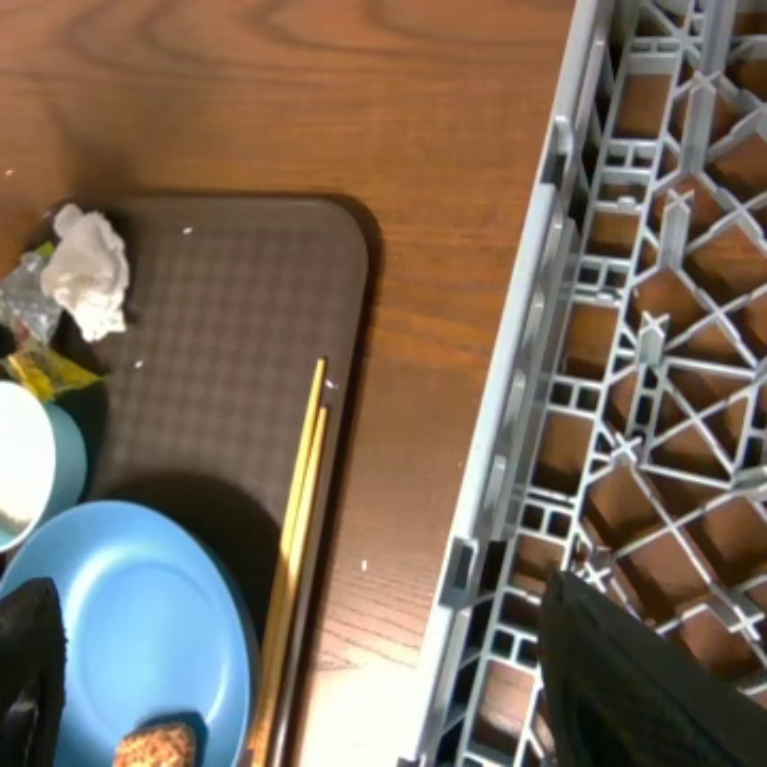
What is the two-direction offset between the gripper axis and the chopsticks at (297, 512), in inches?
left 0.4 inches and down 7.1 inches

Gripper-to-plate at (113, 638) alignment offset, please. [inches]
left 5.3 inches and down 11.1 inches

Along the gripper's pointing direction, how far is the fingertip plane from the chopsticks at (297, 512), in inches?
11.1 inches

